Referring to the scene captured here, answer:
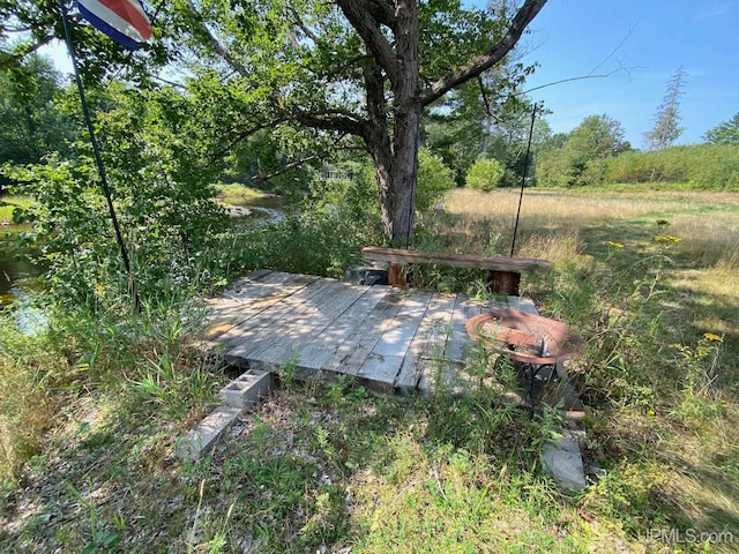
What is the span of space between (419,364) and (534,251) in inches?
169

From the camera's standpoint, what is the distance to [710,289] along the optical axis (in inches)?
189

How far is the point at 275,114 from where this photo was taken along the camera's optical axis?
4.61 meters

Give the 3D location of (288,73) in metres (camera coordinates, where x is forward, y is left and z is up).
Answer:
(3.91, 0.99, 2.47)

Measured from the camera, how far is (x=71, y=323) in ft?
7.41

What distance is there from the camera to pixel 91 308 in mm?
2650

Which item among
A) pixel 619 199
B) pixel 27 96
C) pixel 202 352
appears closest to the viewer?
pixel 202 352

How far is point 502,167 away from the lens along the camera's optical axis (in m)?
25.5

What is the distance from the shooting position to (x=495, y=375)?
206 centimetres

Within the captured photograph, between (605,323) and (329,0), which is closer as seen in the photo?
(605,323)

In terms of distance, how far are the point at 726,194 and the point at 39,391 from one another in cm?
3293

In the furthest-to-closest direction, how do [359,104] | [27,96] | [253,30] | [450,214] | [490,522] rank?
[450,214] → [359,104] → [253,30] → [27,96] → [490,522]

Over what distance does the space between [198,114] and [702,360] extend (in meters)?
6.26

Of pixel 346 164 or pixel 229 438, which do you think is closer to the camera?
pixel 229 438

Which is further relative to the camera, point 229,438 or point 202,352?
point 202,352

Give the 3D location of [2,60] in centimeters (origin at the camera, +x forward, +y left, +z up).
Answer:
(297, 338, 200)

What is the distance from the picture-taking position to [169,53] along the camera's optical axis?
13.4ft

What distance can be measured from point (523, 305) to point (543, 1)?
3.54 meters

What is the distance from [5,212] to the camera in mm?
11844

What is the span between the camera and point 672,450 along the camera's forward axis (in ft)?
5.94

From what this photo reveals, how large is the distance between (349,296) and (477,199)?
552 inches

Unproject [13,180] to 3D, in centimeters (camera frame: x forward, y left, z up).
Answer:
(286, 317, 86)

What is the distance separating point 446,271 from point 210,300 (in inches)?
110
